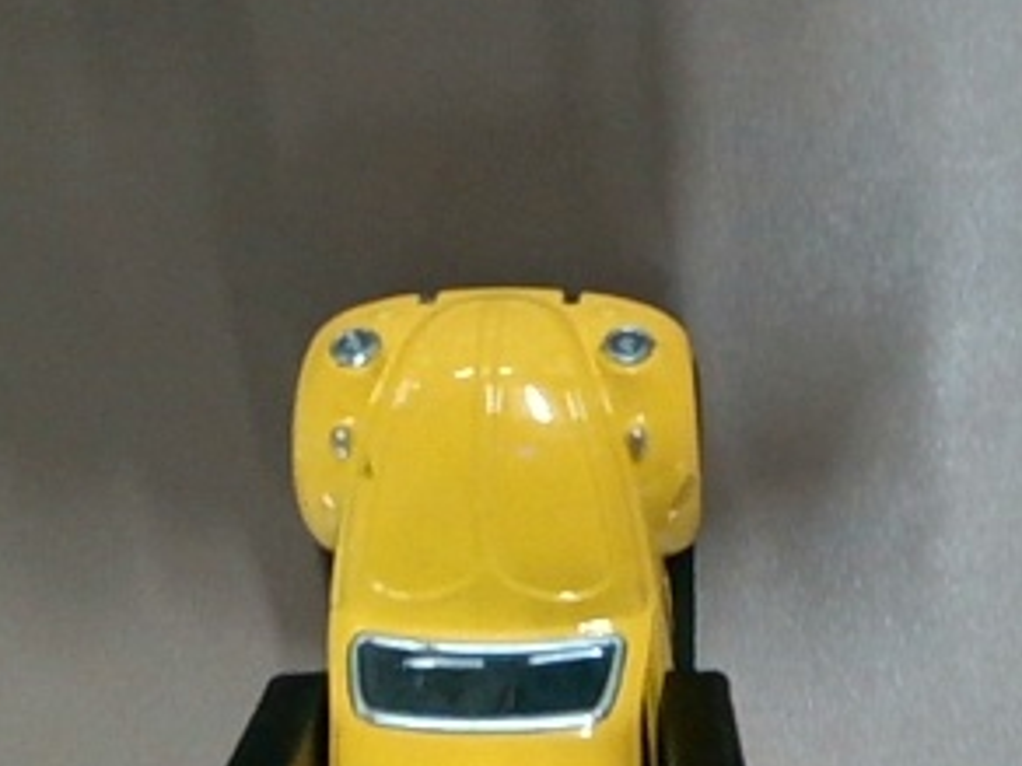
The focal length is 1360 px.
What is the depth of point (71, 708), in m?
0.183
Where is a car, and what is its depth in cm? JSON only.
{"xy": [484, 659], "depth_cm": 13.0}
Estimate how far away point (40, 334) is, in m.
0.174
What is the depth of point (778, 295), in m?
0.170
